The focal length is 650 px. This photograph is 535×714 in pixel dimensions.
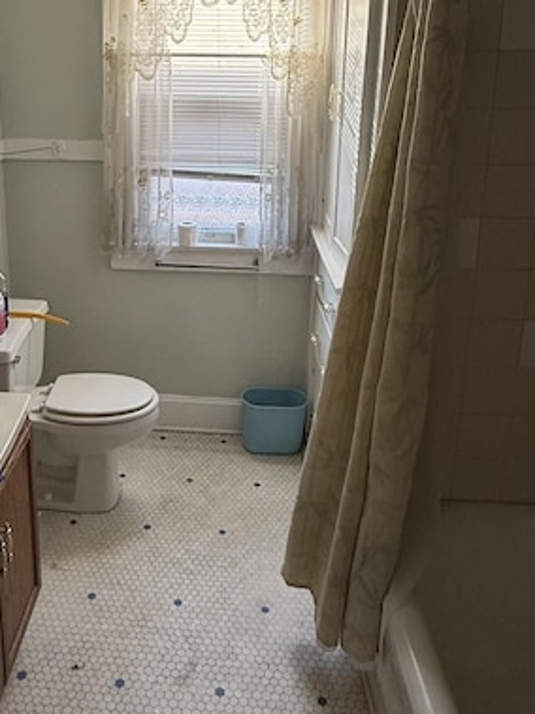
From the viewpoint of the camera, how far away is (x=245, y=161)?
263cm

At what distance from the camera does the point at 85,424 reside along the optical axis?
7.56 feet

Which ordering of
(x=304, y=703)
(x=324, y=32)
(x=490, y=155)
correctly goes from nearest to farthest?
(x=490, y=155) < (x=304, y=703) < (x=324, y=32)

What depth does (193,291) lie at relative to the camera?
9.37ft

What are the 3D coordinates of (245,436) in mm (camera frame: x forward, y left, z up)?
(2990, 117, -302)

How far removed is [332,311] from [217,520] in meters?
0.93

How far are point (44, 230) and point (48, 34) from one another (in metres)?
0.84

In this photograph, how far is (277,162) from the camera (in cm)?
259

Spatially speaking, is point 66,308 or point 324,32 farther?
point 66,308

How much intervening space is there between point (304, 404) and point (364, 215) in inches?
60.1

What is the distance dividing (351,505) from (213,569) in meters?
0.82

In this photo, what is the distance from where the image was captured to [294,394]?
303cm

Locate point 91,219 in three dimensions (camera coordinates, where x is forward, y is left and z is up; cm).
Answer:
(271, 78, 62)

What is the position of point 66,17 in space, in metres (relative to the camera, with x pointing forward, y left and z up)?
(2.35, 0.82, 1.39)

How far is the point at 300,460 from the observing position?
301 centimetres

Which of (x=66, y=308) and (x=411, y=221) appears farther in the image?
(x=66, y=308)

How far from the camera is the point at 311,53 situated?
2419mm

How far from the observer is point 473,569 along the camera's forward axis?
6.48 ft

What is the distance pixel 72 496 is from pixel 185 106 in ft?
5.22

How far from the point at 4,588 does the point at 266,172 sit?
5.68ft

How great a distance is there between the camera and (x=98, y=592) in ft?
7.34

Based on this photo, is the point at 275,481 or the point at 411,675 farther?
the point at 275,481

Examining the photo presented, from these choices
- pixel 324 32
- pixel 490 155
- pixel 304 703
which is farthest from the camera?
pixel 324 32
